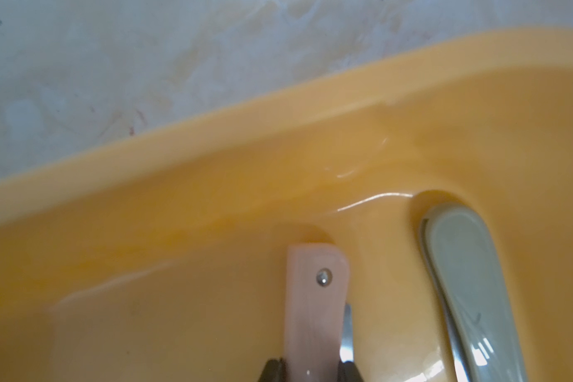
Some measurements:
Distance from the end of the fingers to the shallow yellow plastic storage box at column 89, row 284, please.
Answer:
Approx. 0.071 metres.
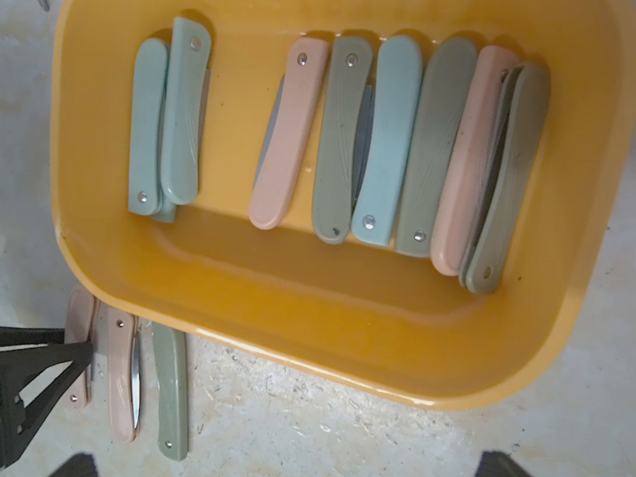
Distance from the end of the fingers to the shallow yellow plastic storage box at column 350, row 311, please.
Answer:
Approx. 0.129 metres.
